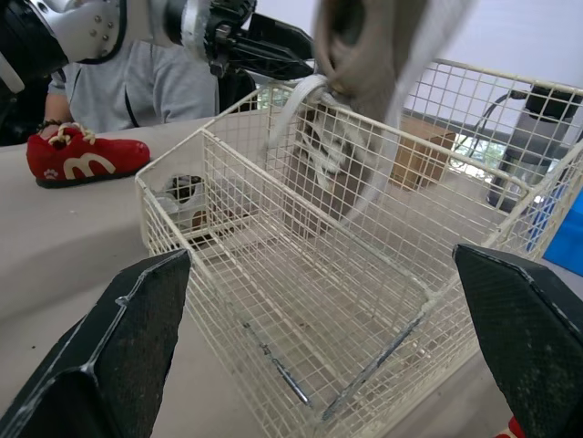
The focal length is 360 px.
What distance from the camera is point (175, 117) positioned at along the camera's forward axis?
0.861 meters

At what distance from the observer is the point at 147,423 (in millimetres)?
71

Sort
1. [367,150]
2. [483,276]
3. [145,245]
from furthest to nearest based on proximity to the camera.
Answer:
[145,245] > [367,150] > [483,276]

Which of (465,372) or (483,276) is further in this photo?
(465,372)

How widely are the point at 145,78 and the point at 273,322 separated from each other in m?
0.782

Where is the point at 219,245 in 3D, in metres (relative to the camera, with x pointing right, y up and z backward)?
(-0.076, -0.026, -0.388)

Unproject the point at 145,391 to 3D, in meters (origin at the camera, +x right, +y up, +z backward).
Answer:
(-0.029, -0.034, -0.071)

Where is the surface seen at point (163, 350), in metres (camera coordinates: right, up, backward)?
(-0.028, -0.029, -0.080)

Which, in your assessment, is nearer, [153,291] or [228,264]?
[153,291]

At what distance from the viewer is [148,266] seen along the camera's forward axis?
3.14 inches

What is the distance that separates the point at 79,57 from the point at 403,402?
0.363 meters

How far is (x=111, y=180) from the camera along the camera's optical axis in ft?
1.655

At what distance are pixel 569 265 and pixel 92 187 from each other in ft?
1.973

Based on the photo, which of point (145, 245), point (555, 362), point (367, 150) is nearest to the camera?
point (555, 362)

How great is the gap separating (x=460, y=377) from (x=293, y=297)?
5.85 inches

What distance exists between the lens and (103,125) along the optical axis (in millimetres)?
913

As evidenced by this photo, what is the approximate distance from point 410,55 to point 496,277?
0.716 ft

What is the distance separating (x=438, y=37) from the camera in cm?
24.4

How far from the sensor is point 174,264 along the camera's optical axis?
0.296ft

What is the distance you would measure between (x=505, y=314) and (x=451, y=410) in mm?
214

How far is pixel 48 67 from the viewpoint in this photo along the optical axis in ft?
0.935

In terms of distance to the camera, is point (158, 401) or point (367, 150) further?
point (367, 150)

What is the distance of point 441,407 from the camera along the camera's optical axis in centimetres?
24.8
